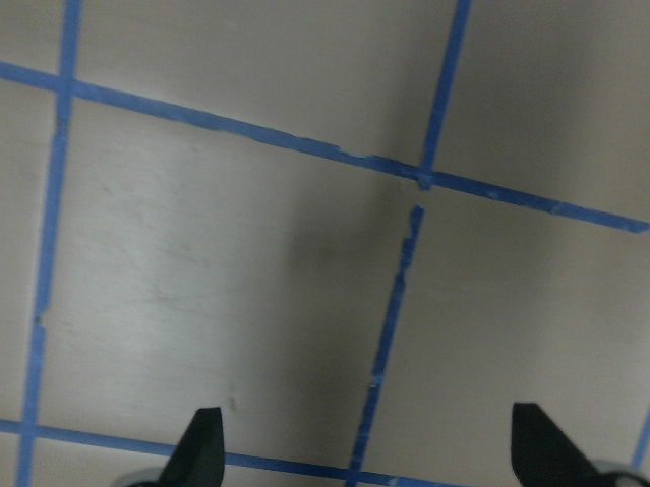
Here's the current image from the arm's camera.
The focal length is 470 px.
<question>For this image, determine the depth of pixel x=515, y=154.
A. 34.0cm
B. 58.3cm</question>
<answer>A. 34.0cm</answer>
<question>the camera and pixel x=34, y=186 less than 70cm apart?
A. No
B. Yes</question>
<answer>B. Yes</answer>
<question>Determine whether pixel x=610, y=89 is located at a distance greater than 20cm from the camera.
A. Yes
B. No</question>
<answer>A. Yes</answer>
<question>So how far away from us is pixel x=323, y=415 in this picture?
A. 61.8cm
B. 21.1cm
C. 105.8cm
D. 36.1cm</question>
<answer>D. 36.1cm</answer>
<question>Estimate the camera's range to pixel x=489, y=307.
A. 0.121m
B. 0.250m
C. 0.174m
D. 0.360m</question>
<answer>D. 0.360m</answer>
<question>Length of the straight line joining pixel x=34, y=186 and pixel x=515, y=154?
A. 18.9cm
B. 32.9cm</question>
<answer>B. 32.9cm</answer>
